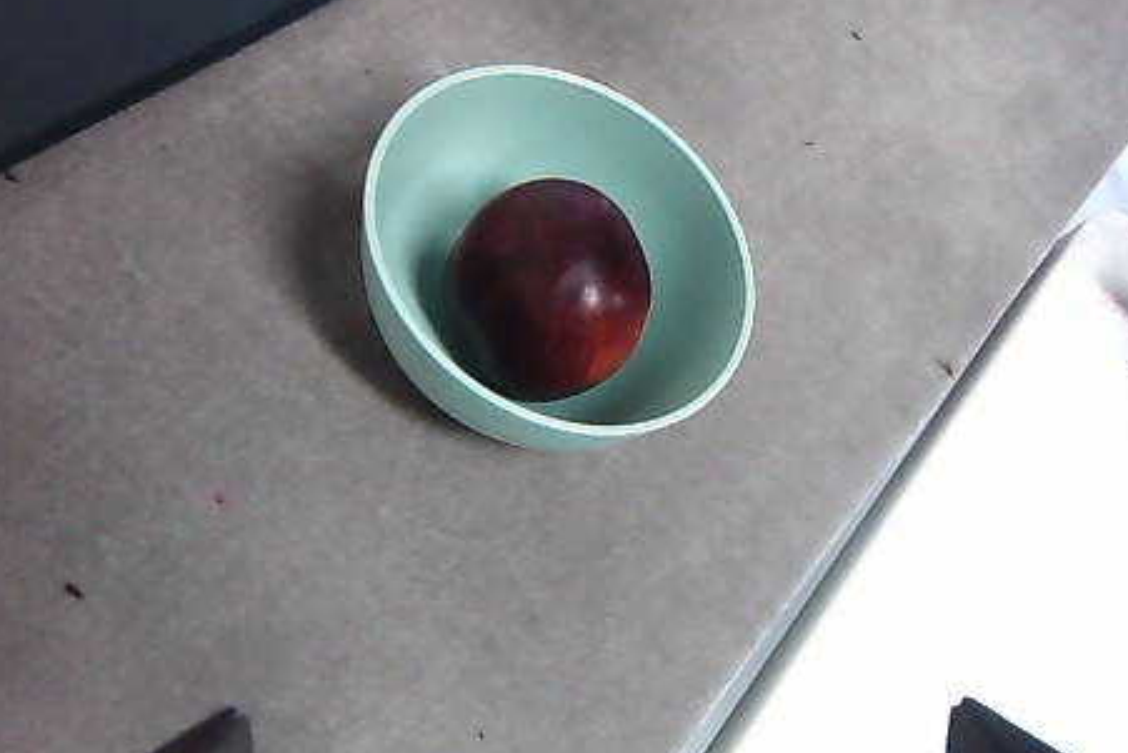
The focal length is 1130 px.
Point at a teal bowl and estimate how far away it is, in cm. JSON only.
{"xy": [476, 133], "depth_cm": 35.6}
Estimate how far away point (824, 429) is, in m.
0.412
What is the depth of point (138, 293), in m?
0.325
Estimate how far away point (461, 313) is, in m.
0.352
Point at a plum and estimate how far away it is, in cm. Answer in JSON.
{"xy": [548, 278], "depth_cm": 31.8}
